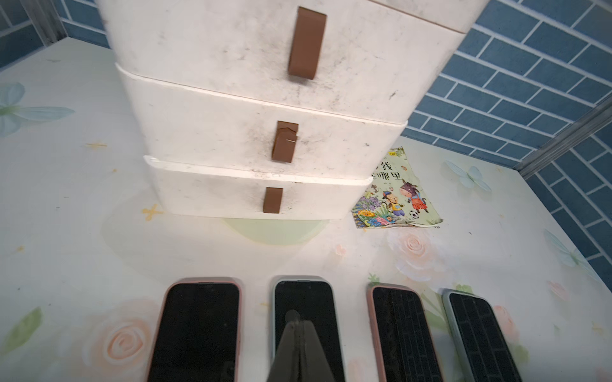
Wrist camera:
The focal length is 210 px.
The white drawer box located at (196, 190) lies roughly 0.198 metres from the fingertips.
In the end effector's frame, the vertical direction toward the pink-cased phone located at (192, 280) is down.
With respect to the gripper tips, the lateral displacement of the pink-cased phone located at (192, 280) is 0.114 metres to the left.
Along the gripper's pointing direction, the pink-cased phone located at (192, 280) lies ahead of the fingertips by 0.109 metres.
